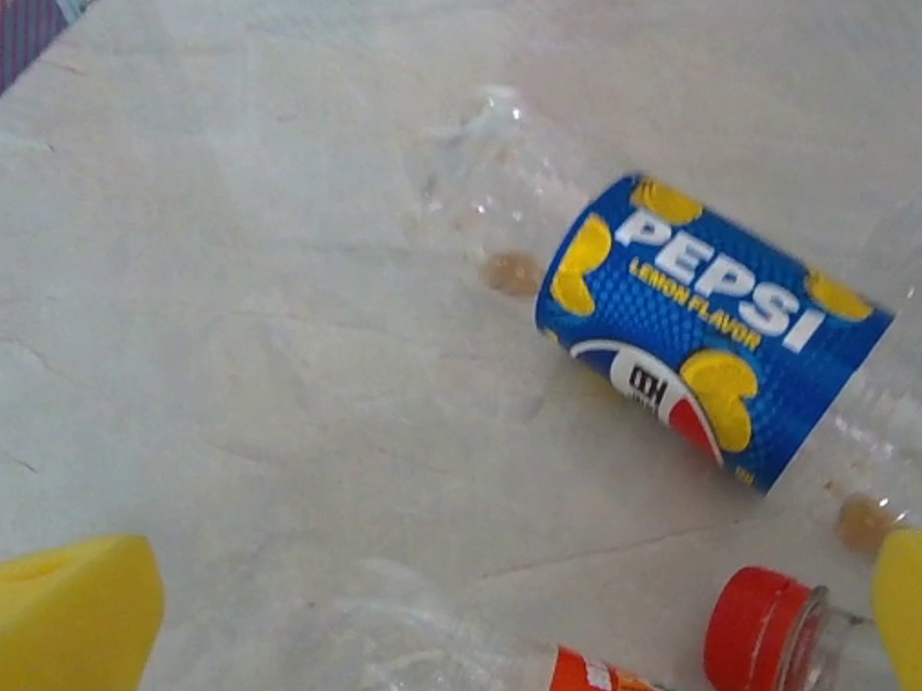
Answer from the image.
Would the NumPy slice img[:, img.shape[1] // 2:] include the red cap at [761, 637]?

Yes

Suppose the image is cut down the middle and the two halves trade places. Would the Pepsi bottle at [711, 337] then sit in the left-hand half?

Yes

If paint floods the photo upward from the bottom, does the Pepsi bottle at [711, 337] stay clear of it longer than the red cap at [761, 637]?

Yes

